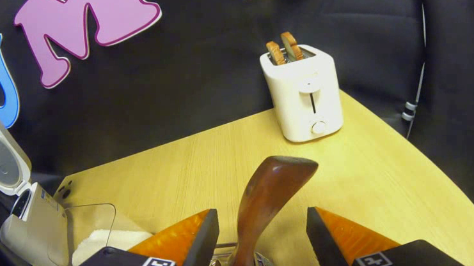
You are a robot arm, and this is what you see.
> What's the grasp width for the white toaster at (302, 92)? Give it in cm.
11.8 centimetres
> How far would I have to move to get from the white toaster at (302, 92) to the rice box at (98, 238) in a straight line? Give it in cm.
Straight line: 47.3 centimetres.
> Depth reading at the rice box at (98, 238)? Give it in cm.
Roughly 24.1 centimetres from the viewpoint.
